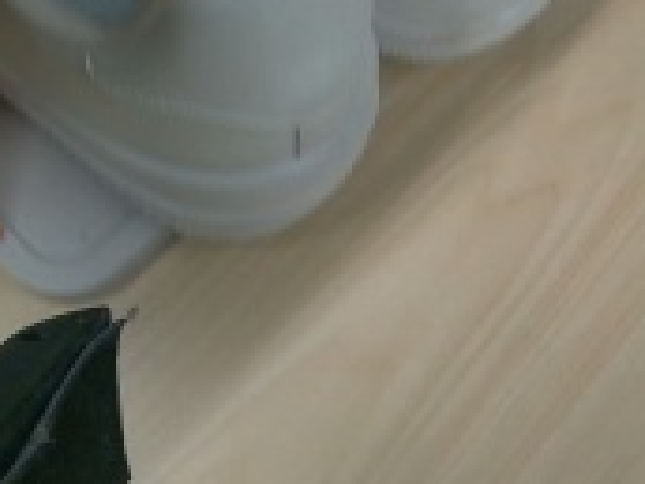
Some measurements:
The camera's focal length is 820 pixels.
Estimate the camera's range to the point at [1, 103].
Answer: 251 mm
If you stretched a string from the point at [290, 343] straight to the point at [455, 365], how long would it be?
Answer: 51 mm
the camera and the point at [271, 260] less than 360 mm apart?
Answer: yes
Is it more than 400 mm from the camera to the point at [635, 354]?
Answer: no
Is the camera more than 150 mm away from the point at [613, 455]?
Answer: yes
